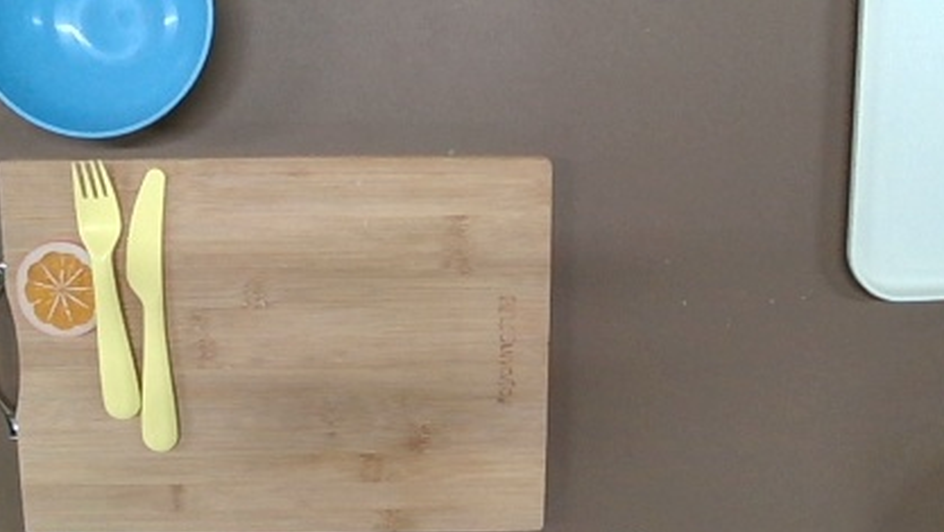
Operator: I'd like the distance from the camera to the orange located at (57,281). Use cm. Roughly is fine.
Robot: 53 centimetres
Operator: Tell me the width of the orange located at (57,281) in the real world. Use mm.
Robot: 46 millimetres
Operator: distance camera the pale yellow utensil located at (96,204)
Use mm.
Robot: 518 millimetres
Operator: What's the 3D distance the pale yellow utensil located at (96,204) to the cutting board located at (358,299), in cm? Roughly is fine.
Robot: 17 centimetres
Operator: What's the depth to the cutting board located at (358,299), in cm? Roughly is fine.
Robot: 53 centimetres
